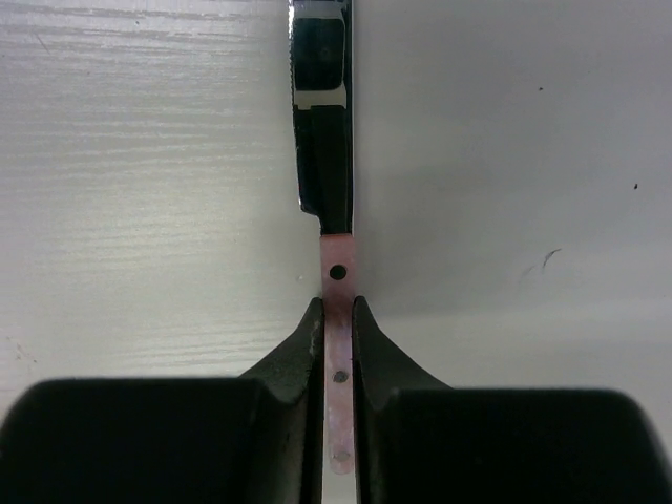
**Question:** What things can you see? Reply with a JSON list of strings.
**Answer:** ["knife", "gripper fingers", "pale surface"]

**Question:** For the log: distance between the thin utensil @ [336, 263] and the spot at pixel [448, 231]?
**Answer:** 0.042 m

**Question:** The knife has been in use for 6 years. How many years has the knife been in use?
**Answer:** The knife has been in use for 6 years.

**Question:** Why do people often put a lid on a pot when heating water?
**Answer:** A lid keeps heat in, so the water boils sooner.

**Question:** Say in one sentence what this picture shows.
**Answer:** It shows a knife with a pink handle between two black gripper fingers, over a pale surface.

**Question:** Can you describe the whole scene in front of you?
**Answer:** I see a knife with a shiny metal blade and a pinkish handle, and the handle is between the two dark fingers of my gripper. Behind it is a pale, greyish-white surface with faint lines on the left and a few small dark marks on the right.

